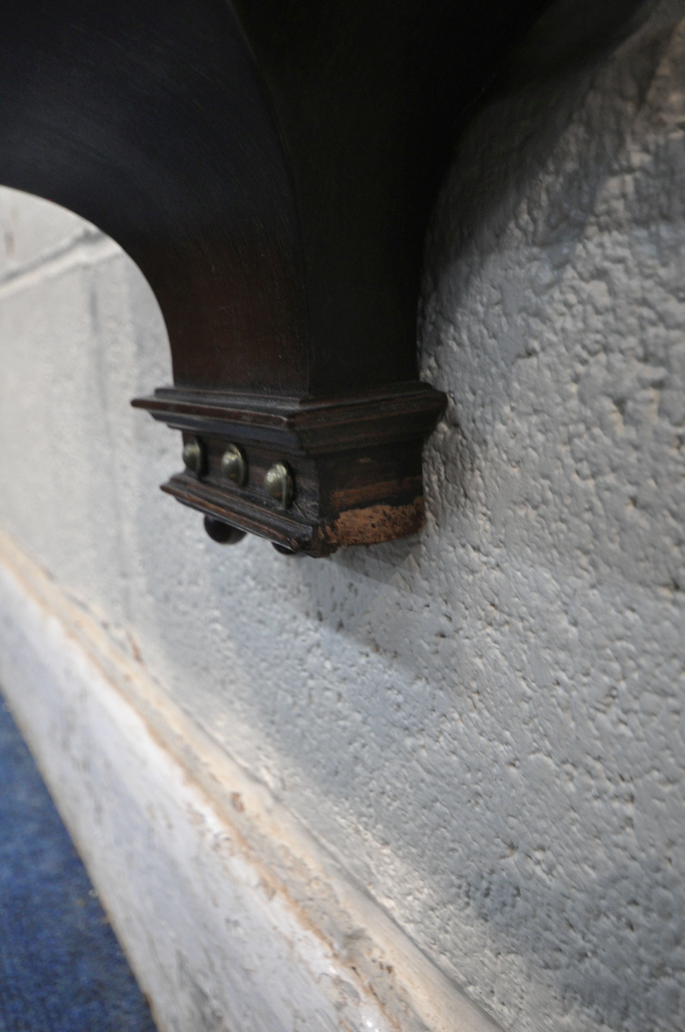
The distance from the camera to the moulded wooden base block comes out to 10.4 inches.
